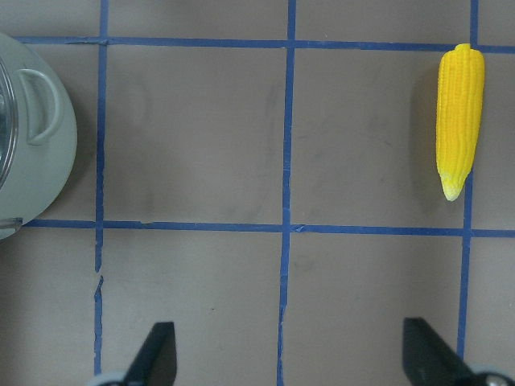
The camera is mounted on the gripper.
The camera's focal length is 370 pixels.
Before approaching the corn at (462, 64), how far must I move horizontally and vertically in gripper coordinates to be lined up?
right: 22.3 centimeters and up: 18.0 centimeters

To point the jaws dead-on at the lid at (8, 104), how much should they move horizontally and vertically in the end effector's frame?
left: 24.6 centimeters and up: 12.1 centimeters

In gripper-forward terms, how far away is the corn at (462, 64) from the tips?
about 29.8 centimeters

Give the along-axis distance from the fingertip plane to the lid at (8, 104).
about 19.5 centimeters

